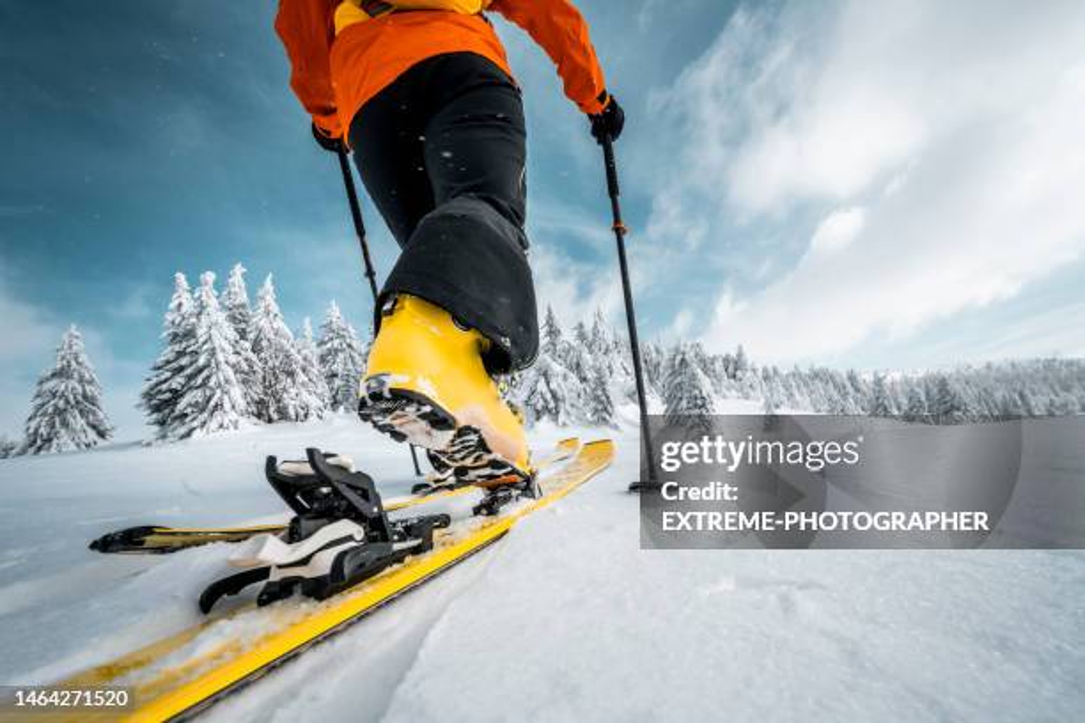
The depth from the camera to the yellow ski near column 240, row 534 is one hundred centimetres.
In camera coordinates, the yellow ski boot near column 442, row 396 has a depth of sixty-four centimetres.
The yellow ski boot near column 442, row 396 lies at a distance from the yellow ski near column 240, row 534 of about sixty-three centimetres.
